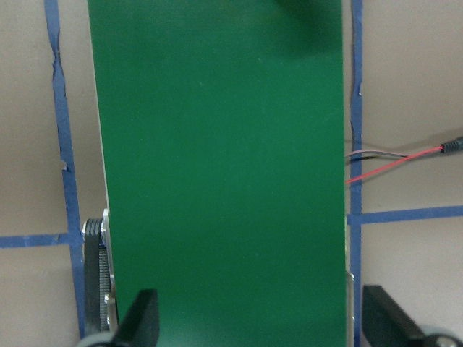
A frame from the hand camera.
Where's the green conveyor belt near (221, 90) relative to the claw, left or right? Format: JSON
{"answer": "left"}

Depth reading at the green conveyor belt? (in metres) Format: JSON
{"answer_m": 0.200}

